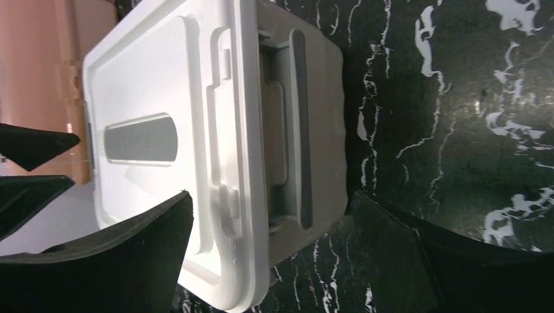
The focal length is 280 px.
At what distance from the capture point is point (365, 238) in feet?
0.42

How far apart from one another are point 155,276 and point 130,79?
19.7 centimetres

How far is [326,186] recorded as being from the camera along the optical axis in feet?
0.77

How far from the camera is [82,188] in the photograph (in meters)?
0.78

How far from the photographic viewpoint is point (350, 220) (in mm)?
277

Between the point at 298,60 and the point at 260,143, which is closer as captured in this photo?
the point at 260,143

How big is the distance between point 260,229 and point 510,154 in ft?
0.57

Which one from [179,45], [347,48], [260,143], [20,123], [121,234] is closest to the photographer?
[121,234]

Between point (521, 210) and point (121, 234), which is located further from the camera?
point (521, 210)

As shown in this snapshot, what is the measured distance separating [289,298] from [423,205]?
8.04 inches

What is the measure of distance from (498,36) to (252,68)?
0.17m

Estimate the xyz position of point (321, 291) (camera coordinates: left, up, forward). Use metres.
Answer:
(-0.049, -0.145, 0.309)

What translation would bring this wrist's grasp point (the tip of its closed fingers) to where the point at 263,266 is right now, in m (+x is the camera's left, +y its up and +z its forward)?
(0.000, -0.041, 0.006)

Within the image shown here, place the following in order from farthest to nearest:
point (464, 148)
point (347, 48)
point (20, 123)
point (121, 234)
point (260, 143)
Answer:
point (20, 123), point (347, 48), point (464, 148), point (260, 143), point (121, 234)

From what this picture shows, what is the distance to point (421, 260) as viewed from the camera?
7.8 cm

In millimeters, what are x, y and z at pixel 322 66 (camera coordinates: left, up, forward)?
(-35, 73, 221)

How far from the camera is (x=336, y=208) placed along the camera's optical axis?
257mm

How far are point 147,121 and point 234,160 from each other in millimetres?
112

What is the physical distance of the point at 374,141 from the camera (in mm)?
253

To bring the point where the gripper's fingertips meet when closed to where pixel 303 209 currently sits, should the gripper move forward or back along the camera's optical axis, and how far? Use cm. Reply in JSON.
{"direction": "forward", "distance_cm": 4.3}

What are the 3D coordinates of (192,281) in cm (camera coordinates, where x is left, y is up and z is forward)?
(5.6, -8.1, 18.7)

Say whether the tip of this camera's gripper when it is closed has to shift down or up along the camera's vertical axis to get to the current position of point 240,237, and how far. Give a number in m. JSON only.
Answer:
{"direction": "down", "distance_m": 0.024}

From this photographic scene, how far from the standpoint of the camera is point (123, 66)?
0.25 meters

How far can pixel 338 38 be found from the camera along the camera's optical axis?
0.27 metres

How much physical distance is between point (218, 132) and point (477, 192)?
0.19m

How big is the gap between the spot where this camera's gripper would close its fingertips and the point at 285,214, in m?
0.05

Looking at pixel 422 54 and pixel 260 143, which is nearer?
pixel 260 143
